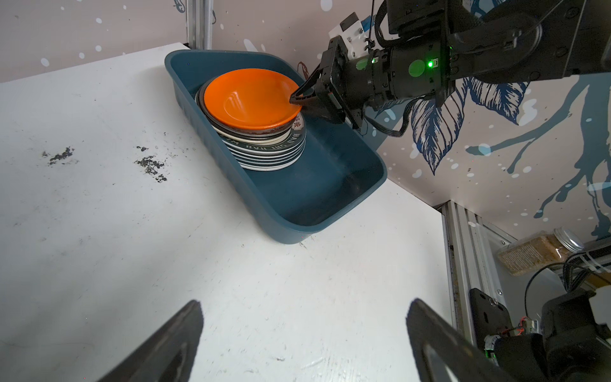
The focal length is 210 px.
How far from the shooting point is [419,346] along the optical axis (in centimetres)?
8.6

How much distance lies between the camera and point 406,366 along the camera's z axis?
26.5 centimetres

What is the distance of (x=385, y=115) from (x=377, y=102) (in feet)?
0.76

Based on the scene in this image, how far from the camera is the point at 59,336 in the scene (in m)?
0.18

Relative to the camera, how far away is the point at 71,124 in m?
0.28

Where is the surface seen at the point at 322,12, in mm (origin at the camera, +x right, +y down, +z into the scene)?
(34, -305, 404)

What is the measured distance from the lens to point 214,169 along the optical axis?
0.33 metres

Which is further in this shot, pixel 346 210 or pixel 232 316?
pixel 346 210

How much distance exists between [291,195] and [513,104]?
0.41 meters

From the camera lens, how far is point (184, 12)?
0.48 m

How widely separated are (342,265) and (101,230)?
0.29 metres

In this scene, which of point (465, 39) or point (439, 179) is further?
point (439, 179)

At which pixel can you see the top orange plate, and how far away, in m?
(247, 99), 0.352 m

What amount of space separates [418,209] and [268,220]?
35.8 cm

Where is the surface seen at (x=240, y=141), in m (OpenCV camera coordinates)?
(-0.090, -0.060, 0.304)

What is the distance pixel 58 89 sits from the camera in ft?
1.00

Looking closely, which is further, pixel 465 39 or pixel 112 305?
pixel 112 305

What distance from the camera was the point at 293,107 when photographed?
35.9 centimetres
